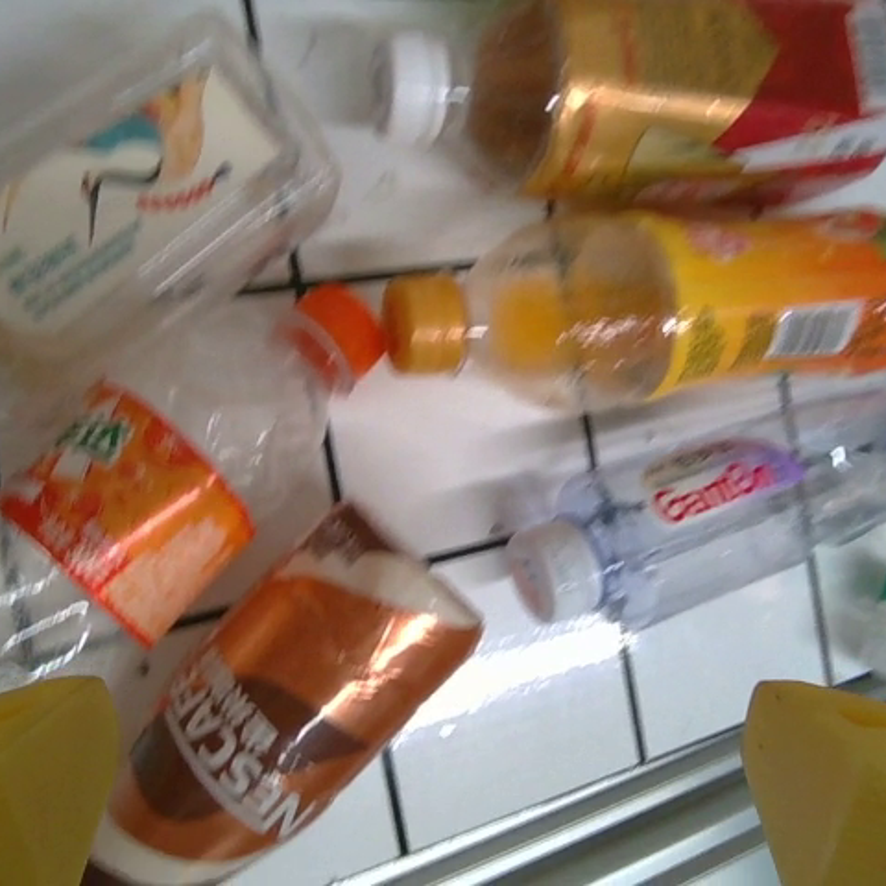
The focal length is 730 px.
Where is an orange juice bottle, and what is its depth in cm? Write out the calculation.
Pixel: (700, 314)
Endpoints: (658, 214), (682, 386)
Apparent size = √((682 - 658)² + (386 - 214)²) = 174 px
True size ≈ 5.4 cm
Depth = focal length × true size / apparent size = 730 × 5.4 / 174 = 22.7 cm
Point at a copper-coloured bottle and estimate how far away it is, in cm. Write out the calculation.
Pixel: (294, 711)
Endpoints: (189, 660), (334, 796)
Apparent size = √((334 - 189)² + (796 - 660)²) = 199 px
True size ≈ 5.2 cm
Depth = focal length × true size / apparent size = 730 × 5.2 / 199 = 19.1 cm
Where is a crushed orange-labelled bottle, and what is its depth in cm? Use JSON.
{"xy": [109, 528], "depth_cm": 16.7}
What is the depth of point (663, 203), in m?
0.25
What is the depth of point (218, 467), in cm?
18.2
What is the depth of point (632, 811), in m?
0.28
